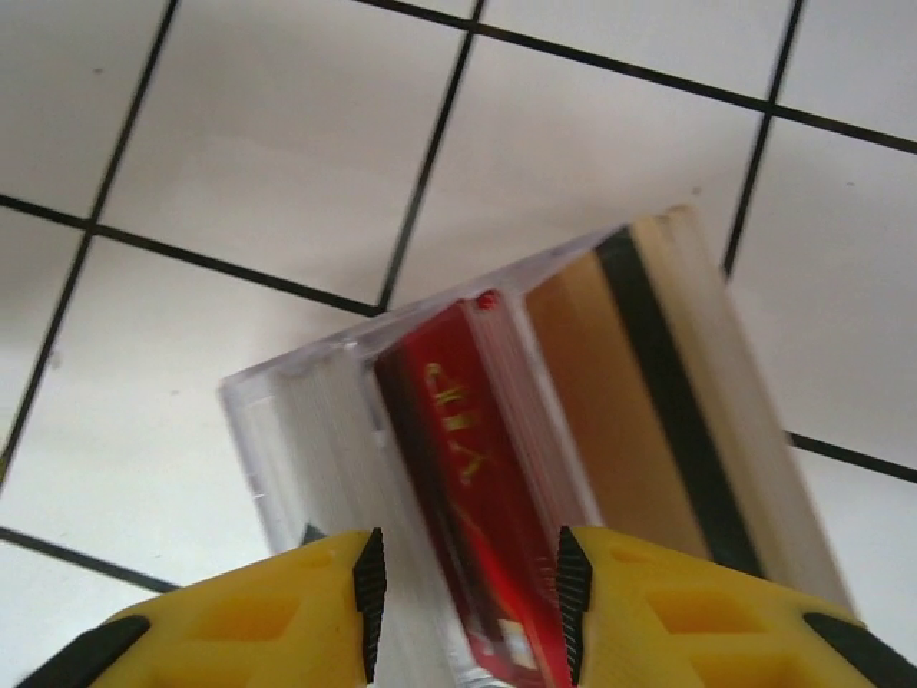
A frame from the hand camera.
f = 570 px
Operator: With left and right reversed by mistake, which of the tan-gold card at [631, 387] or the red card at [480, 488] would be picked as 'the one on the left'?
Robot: the tan-gold card
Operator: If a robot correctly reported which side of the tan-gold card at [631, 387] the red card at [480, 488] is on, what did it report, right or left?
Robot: left
